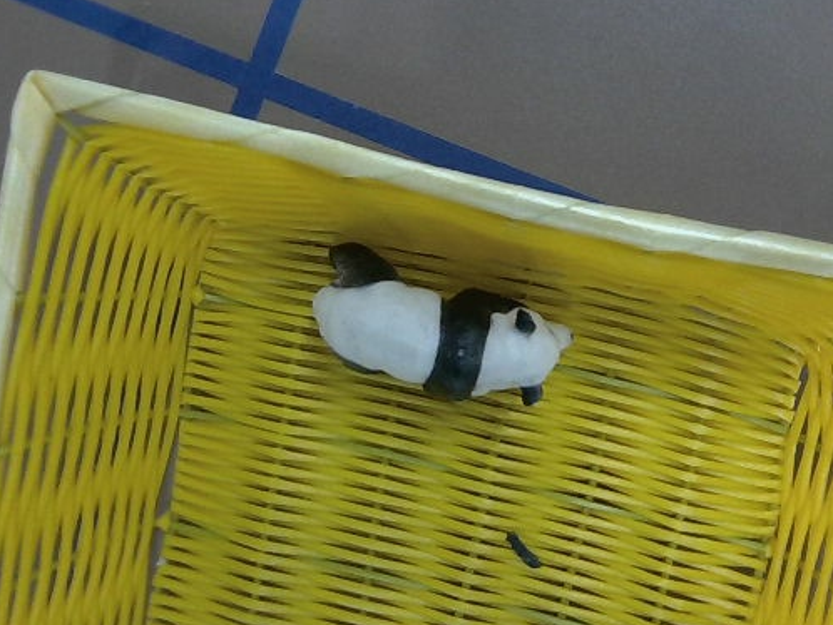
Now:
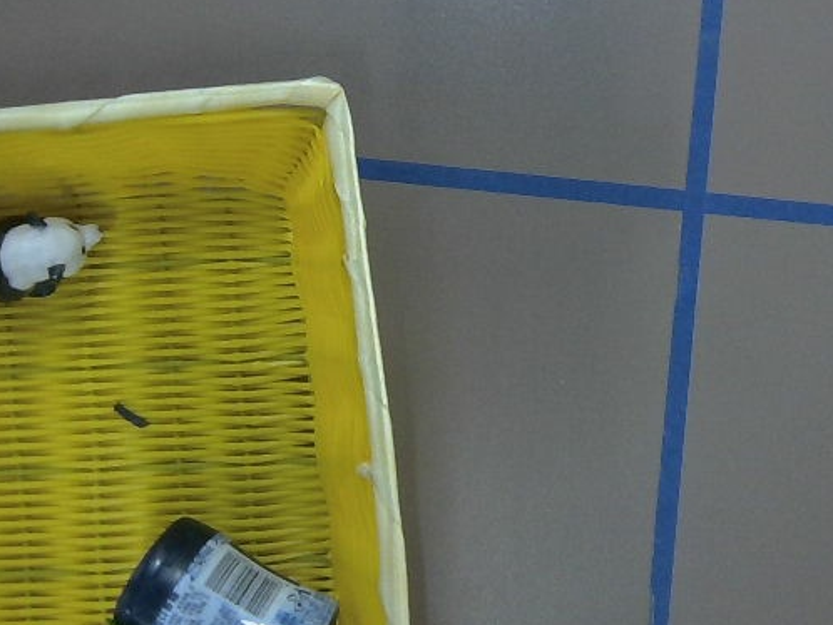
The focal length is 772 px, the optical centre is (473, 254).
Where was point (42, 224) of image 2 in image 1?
[529, 326]
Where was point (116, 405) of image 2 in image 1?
[510, 533]
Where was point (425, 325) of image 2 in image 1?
out of view
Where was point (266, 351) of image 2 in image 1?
[714, 528]
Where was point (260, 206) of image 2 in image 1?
[762, 351]
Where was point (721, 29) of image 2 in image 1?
out of view
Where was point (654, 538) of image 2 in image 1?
out of view
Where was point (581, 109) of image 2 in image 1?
out of view
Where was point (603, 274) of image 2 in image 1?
out of view
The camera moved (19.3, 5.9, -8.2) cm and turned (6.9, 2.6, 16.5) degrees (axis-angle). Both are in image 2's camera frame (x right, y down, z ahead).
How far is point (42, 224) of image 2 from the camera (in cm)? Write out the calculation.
Same point in image 1: (529, 326)
Lens distortion: small
Corrected for the turn = (529, 326) rotated by (-6.9, -2.6, -16.5) degrees = (527, 405)
Shift in x = 527 - 42 = 485 px
Pixels from centre = 527 - 473 = 54 px
Depth = (focal length * move right - pixels from centre * move ahead) / shift = (772 * 19.3 - 54 * (-8.2)) / 485 = (14899.6 - (-442.8)) / 485 = 15342.4 / 485 = 31.6 cm
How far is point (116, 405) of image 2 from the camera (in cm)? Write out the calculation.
Same point in image 1: (510, 533)
Lens distortion: small
Corrected for the turn = (510, 533) rotated by (-6.9, -2.6, -16.5) degrees = (572, 622)
Shift in x = 572 - 116 = 456 px
Pixels from centre = 572 - 473 = 99 px
Depth = (focal length * move right - pixels from centre * move ahead) / shift = (772 * 19.3 - 99 * (-8.2)) / 456 = (14899.6 - (-811.8)) / 456 = 15711.4 / 456 = 34.5 cm
